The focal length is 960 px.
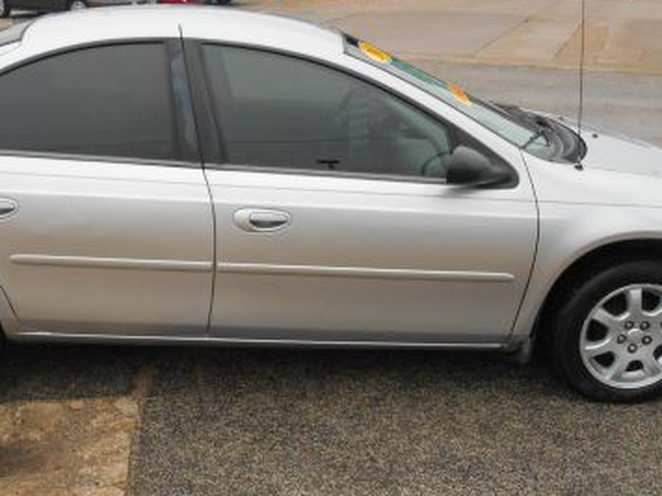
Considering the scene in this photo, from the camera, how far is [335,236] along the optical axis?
3.68 meters

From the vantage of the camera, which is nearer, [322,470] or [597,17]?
[322,470]

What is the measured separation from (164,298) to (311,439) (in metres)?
0.79

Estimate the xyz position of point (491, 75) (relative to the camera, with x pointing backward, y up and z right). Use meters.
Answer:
(-14.65, 2.56, 2.36)

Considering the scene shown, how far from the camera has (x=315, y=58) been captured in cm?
382

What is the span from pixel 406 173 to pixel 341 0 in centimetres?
2777

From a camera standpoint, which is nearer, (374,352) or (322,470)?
(322,470)

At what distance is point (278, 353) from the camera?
14.7 ft

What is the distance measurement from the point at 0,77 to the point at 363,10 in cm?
2341

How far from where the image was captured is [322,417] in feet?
12.9

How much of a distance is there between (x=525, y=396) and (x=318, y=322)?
0.99 metres

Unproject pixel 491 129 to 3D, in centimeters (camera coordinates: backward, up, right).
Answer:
(-395, 48, 64)

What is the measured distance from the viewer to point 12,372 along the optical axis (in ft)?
13.9

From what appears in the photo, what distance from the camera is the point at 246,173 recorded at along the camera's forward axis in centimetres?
367

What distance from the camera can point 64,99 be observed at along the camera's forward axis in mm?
3711

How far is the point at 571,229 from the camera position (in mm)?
3832

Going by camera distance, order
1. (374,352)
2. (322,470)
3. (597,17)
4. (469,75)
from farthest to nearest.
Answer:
1. (597,17)
2. (469,75)
3. (374,352)
4. (322,470)

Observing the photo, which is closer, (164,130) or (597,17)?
(164,130)

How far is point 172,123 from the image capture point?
3698 mm

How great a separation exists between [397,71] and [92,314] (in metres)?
1.58

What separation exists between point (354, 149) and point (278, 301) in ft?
2.18

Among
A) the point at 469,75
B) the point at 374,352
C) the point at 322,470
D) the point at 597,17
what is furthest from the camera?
the point at 597,17

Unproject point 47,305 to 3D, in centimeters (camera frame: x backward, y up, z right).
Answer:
(-372, -23, -112)
